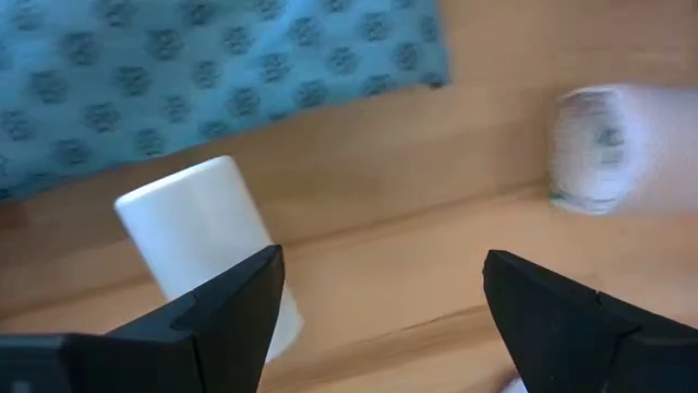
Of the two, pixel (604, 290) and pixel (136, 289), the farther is pixel (604, 290).
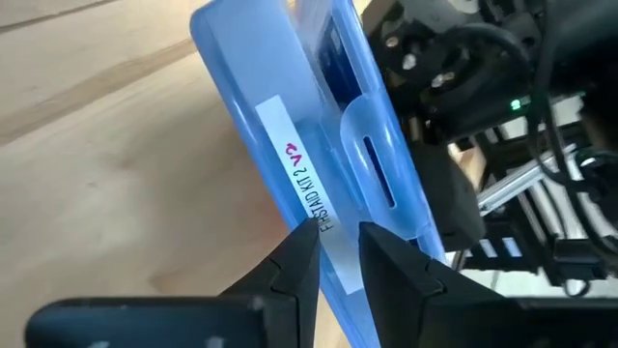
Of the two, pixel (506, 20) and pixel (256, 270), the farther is pixel (506, 20).
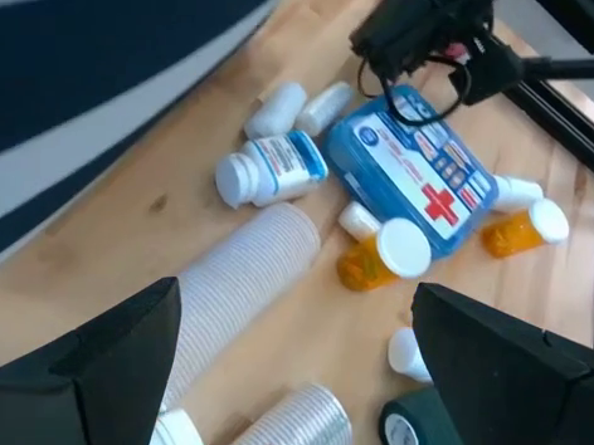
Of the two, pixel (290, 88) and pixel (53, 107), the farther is pixel (290, 88).
